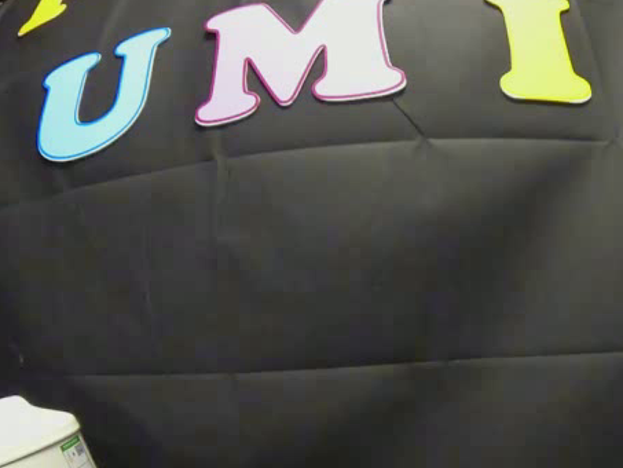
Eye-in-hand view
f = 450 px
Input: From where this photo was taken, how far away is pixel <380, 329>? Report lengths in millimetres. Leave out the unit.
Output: 673
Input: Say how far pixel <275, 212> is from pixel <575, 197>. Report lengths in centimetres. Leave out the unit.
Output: 49
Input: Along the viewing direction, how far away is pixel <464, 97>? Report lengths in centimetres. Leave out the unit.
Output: 71
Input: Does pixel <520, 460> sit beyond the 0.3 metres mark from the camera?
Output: Yes.
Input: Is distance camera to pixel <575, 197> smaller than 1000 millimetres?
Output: Yes.
